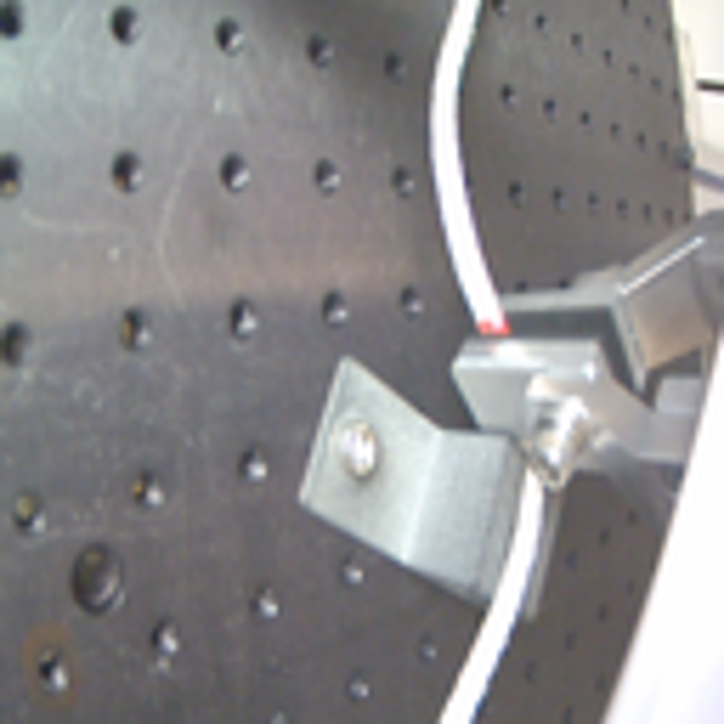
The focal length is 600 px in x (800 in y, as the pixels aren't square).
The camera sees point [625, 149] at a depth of 228 mm.
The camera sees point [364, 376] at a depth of 144 mm.
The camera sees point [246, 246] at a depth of 129 mm.
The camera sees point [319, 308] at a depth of 140 mm.
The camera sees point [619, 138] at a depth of 226 mm.
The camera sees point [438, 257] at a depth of 163 mm.
